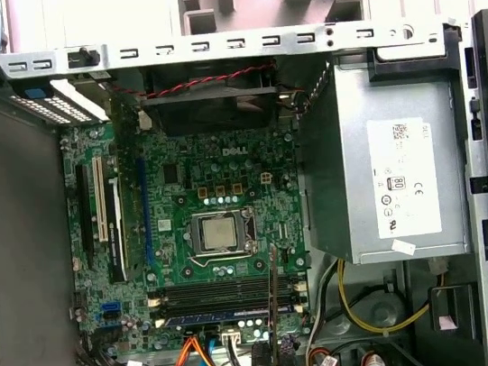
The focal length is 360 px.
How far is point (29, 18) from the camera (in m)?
0.384
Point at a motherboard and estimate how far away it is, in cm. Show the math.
Location: (178, 218)
Edges: (70, 232), (302, 214)
Span in the image = sqrt((302 - 70)^2 + (232 - 214)^2) = 233 px
Actual span: about 24.3 cm
Distance from the camera = focal length * actual span / span in the image = 360 * 24.3 / 233 = 37.5 cm
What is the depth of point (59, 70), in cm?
21.7
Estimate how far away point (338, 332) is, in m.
0.387
